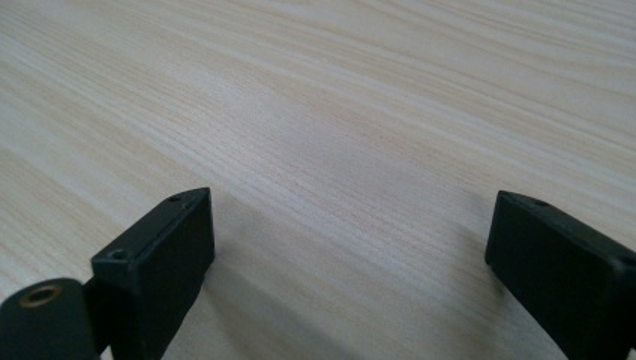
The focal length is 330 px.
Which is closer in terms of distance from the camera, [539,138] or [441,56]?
[539,138]

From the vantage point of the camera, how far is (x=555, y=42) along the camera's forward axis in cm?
14.7

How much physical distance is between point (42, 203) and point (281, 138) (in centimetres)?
8.5

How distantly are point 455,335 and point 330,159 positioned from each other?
2.65 inches

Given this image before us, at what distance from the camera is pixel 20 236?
0.106 meters

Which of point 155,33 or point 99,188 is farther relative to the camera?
point 155,33

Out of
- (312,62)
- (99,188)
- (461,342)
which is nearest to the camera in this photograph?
(461,342)

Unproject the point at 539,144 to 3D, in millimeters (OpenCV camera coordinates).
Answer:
(83, -13, 121)

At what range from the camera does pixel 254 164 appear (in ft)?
0.386

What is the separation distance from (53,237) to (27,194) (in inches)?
0.85

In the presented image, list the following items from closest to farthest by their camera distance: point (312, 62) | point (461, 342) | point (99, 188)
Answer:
point (461, 342) → point (99, 188) → point (312, 62)

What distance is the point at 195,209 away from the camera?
0.072 m

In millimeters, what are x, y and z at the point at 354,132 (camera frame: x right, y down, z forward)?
(14, -18, 124)

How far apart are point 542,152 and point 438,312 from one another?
2.86 inches

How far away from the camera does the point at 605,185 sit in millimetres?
113

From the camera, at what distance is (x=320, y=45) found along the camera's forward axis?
14.6cm

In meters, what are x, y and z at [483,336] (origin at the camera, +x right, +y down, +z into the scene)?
(0.047, 0.045, 0.092)

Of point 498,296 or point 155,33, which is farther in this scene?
point 155,33

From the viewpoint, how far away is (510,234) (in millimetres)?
79

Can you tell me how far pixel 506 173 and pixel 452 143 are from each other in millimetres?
21

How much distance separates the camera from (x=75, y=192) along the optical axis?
0.113 meters

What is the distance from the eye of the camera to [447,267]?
0.101 m

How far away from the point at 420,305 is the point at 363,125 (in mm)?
66
